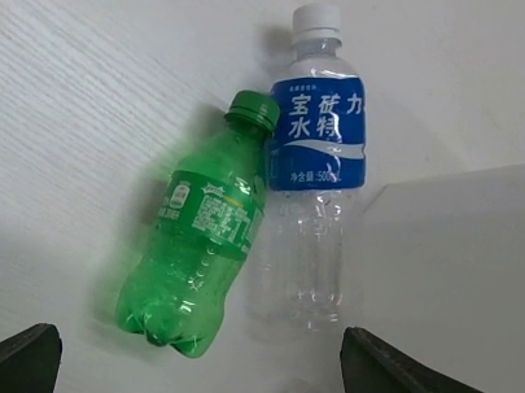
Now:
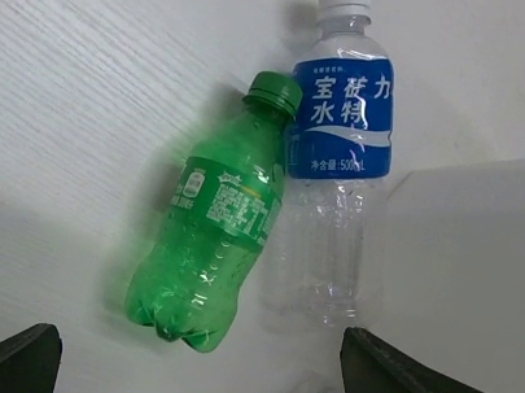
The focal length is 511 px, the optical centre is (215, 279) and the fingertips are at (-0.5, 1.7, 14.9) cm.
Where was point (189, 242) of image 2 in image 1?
[176, 251]
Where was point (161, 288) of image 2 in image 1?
[150, 298]
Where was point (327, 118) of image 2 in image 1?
[303, 133]
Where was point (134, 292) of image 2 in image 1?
[123, 301]
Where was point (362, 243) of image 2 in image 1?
[341, 250]
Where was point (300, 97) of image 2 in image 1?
[277, 114]
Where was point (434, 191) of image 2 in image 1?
[408, 200]
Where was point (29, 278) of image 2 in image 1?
[22, 289]
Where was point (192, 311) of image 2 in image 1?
[180, 317]
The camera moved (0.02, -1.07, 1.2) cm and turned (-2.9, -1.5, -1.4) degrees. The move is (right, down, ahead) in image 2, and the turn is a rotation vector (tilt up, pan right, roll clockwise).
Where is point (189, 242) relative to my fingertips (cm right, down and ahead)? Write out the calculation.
In image 1: (176, 251)
Lens distortion: small
With the camera's turn undone = (176, 251) rotated by (2.9, 1.5, 1.4) degrees = (190, 224)
Parallax in y = 224 - 242 = -18 px
Pixels from centre = 224 - 279 = -55 px
Depth = (focal length × move down - pixels from centre × move ahead) / parallax = (511 × (-1.07) - (-55) × 1.2) / (-18) = (-546.77 - (-66)) / (-18) = -480.77 / (-18) = 26.7 cm
Right of the camera = (x - centre x) × depth / focal length = (189 - 215) × 26.7 / 511 = -1.4 cm
Down from the camera = (y - centre y) × depth / focal length = (242 - 279) × 26.7 / 511 = -1.9 cm
Offset = (right, down, depth) - fingertips = (-1.4, -1.9, 26.7) - (-0.5, 1.7, 14.9) = (-0.9, -3.6, 11.8) cm
Between the fingers? no
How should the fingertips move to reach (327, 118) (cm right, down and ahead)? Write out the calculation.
In image 1: (303, 133)
Lens distortion: small
With the camera's turn undone = (303, 133) rotated by (2.9, 1.5, 1.4) degrees = (322, 106)
Parallax in y = 106 - 118 = -12 px
Pixels from centre = 106 - 279 = -173 px
Depth = (focal length × move down - pixels from centre × move ahead) / parallax = (511 × (-1.07) - (-173) × 1.2) / (-12) = (-546.77 - (-207.6)) / (-12) = -339.17 / (-12) = 28.3 cm
Right of the camera = (x - centre x) × depth / focal length = (327 - 215) × 28.3 / 511 = 6.2 cm
Down from the camera = (y - centre y) × depth / focal length = (118 - 279) × 28.3 / 511 = -8.9 cm
Offset = (right, down, depth) - fingertips = (6.2, -8.9, 28.3) - (-0.5, 1.7, 14.9) = (6.7, -10.6, 13.4) cm
Between the fingers? no
